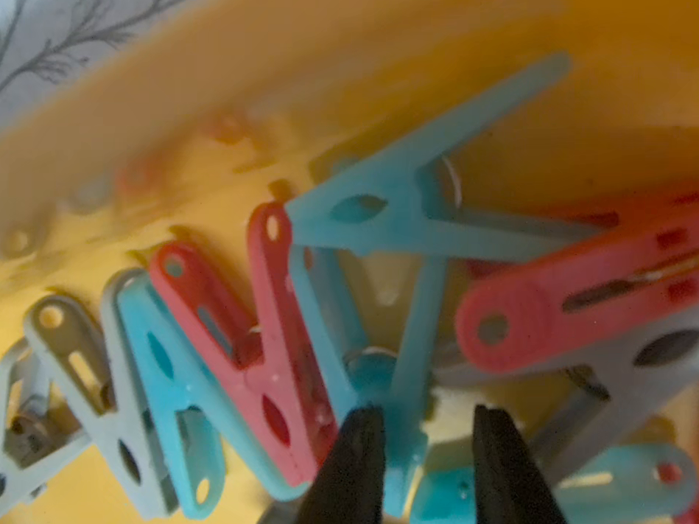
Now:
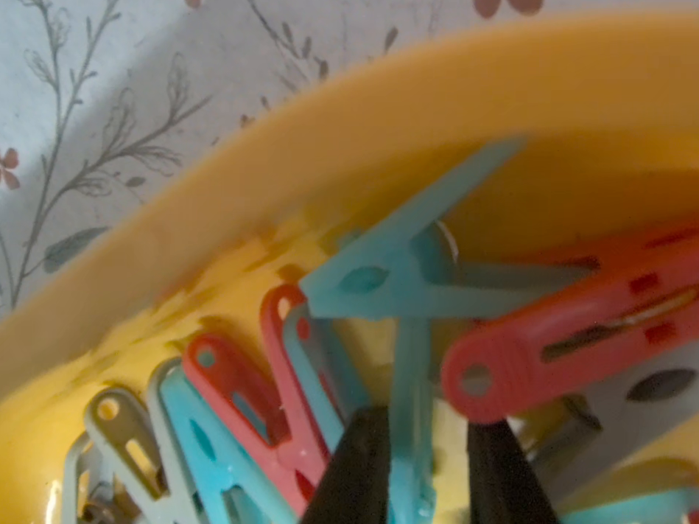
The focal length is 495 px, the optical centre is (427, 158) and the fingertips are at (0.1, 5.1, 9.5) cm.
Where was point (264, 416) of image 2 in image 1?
[231, 337]
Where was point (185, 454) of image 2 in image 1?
[138, 369]
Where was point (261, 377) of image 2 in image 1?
[231, 296]
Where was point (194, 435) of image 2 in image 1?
[150, 351]
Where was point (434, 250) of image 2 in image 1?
[437, 189]
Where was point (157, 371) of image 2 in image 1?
[113, 280]
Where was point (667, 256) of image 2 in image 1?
[695, 212]
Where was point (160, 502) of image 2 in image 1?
[105, 418]
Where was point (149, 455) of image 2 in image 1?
[95, 369]
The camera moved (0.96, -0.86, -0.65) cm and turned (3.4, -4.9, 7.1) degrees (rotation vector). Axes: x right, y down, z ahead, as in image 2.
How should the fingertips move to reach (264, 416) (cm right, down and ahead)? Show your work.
Match in image 1: (231, 337)
Lens distortion: small
Without the rotation = (231, 337) rotated by (-3.4, 4.9, -7.1) degrees = (299, 386)
Shift in x = 299 − 264 = 35 px
Pixels from centre = 299 − 427 = -128 px
Depth = (focal length × move right − pixels from centre × move ahead) / shift = (495 × 0.96 − (-128) × (-0.65)) / 35 = (475.2 − 83.2) / 35 = 392 / 35 = 11.2 cm
Right of the camera ≈ -3.7 cm
Down from the camera ≈ 5.5 cm
From the fingertips = (right, down, depth) − fingertips = (-3.7, 5.5, 11.2) − (0.1, 5.1, 9.5) = (-3.8, 0.4, 1.7) cm
If I closed now, would that point be between the fingertips? maybe
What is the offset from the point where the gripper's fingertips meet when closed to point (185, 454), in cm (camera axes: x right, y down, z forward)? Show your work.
Match in image 1: (138, 369)
Lens distortion: small
Without the rotation = (138, 369) rotated by (-3.4, 4.9, -7.1) degrees = (214, 426)
Shift in x = 214 − 185 = 29 px
Pixels from centre = 214 − 427 = -213 px
Depth = (focal length × move right − pixels from centre × move ahead) / shift = (495 × 0.96 − (-213) × (-0.65)) / 29 = (475.2 − 138.45) / 29 = 336.75 / 29 = 11.6 cm
Right of the camera ≈ -5.7 cm
Down from the camera ≈ 6.5 cm
From the fingertips = (right, down, depth) − fingertips = (-5.7, 6.5, 11.6) − (0.1, 5.1, 9.5) = (-5.8, 1.4, 2.1) cm
If I closed now, would that point be between the fingertips? no
